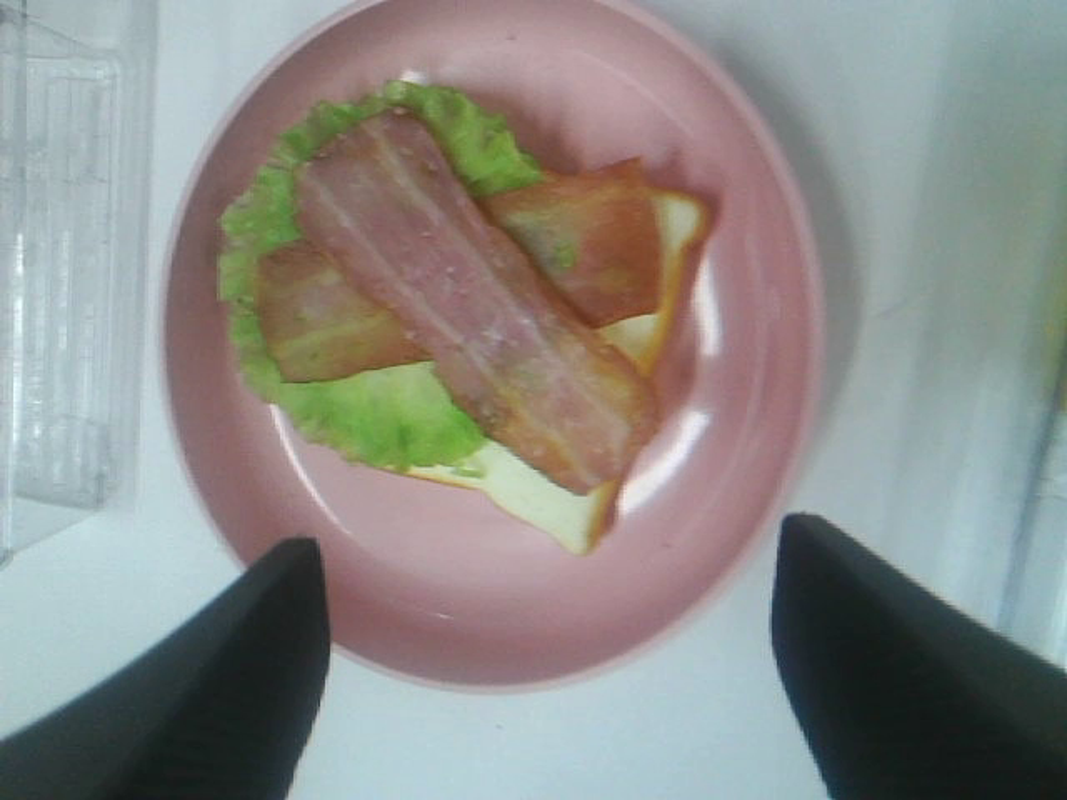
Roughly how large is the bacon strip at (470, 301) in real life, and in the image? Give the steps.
True size ≈ 13.1 cm
Opposite edges: (332, 144), (621, 474)
Apparent size = sqrt((621 - 332)^2 + (474 - 144)^2) = 439 px
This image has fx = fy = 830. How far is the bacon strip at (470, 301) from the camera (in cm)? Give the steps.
Depth = focal length * true size / apparent size = 830 * 13.1 / 439 = 24.8 cm
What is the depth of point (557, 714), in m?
0.28
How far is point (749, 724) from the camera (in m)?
0.26
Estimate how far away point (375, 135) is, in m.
0.25
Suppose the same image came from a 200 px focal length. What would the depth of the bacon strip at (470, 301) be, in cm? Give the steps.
Depth = focal length * true size / apparent size = 200 * 13.1 / 439 = 6.0 cm
